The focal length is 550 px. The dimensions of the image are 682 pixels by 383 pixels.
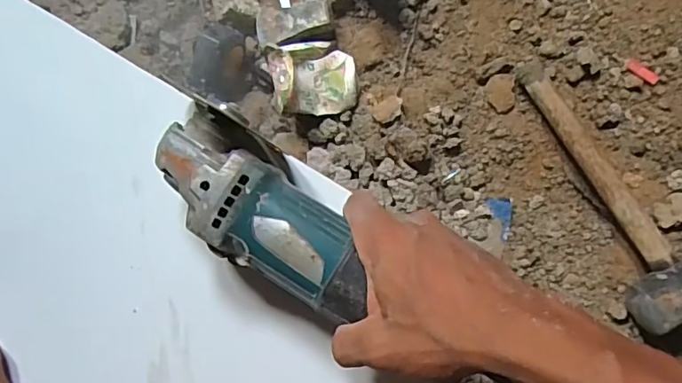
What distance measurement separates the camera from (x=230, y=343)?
1.372ft

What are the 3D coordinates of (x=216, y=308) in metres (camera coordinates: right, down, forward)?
(-0.095, 0.089, 0.417)

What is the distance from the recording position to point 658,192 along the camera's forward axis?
0.549 metres

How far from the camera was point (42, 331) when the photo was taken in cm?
43.8

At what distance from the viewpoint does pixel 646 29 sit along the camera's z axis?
0.556 m

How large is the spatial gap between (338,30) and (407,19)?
2.90 inches

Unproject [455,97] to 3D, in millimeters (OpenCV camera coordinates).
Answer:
(120, -98, 572)

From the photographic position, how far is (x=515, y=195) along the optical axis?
567 millimetres

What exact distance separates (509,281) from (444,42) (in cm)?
34.9

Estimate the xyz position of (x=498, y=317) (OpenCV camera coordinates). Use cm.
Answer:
(7.8, 6.3, 27.3)

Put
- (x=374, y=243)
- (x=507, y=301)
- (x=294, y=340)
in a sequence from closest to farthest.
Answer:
(x=507, y=301) → (x=374, y=243) → (x=294, y=340)

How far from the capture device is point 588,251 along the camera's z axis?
1.831ft

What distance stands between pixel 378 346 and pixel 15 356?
31.0cm

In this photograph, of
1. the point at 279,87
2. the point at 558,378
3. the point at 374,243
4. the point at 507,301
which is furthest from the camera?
the point at 279,87

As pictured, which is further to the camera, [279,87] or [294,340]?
[279,87]

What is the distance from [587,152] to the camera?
53.1cm

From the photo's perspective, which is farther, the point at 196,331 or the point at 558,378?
the point at 196,331

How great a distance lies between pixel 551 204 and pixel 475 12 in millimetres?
214

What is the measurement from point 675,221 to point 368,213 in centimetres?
36.7

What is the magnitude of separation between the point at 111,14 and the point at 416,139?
0.359 meters

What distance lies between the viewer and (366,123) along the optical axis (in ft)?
1.879

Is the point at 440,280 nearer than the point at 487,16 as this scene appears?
Yes

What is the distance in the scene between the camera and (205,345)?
0.419m
